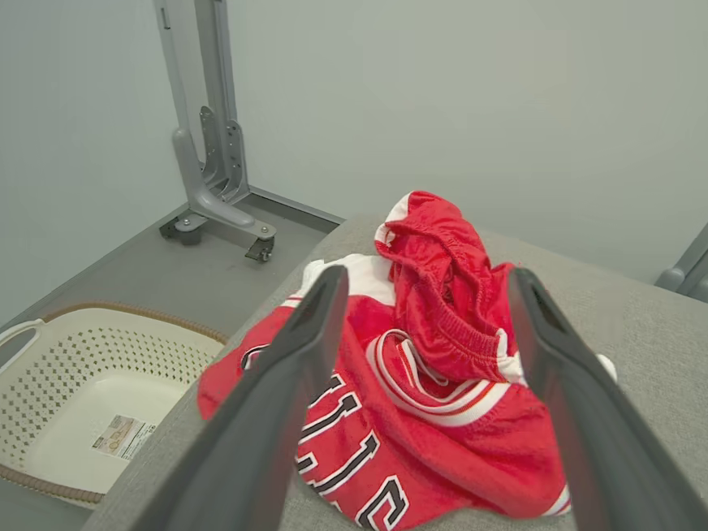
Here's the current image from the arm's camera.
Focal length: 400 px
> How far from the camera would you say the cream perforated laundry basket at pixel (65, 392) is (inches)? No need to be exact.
26 inches
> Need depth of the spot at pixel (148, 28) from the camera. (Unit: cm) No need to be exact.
72 centimeters
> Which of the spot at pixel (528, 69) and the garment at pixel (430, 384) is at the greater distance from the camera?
The spot at pixel (528, 69)
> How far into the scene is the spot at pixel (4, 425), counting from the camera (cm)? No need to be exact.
58 centimeters
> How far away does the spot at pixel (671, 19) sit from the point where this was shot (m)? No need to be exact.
0.47 meters
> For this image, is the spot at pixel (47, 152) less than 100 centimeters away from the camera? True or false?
True
